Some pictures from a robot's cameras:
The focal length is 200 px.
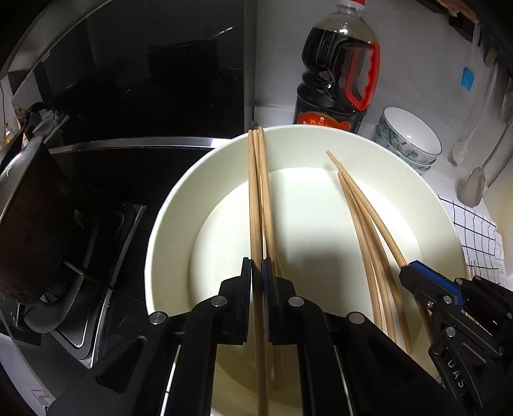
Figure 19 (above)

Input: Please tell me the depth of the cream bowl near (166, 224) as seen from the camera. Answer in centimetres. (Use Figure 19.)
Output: about 13.4 cm
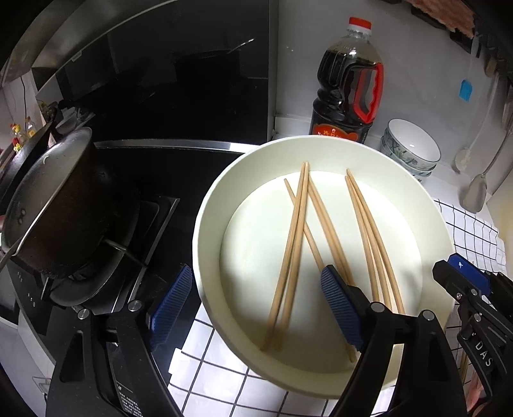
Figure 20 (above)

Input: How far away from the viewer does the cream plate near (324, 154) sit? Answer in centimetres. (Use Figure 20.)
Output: about 25.8 cm
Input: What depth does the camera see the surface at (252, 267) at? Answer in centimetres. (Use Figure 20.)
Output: about 20.0 cm
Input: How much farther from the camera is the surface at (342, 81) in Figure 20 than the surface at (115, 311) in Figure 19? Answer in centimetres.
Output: 4.0 cm
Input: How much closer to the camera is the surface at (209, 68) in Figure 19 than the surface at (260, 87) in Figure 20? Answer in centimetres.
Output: 5.2 cm
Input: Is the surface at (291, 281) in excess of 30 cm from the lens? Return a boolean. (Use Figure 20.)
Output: false
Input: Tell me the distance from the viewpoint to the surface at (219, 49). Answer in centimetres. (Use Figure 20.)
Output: about 20.8 cm
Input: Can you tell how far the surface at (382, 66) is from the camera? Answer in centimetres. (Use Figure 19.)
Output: about 20.2 cm
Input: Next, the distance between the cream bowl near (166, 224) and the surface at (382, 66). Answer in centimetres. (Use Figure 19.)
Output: about 37.5 cm
